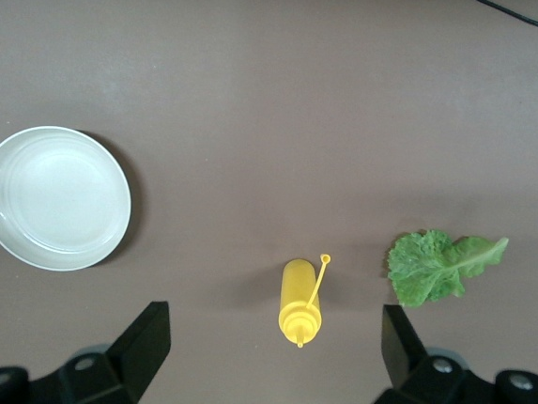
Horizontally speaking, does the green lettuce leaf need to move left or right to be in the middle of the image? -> Left
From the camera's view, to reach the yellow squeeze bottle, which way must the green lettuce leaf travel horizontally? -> Left
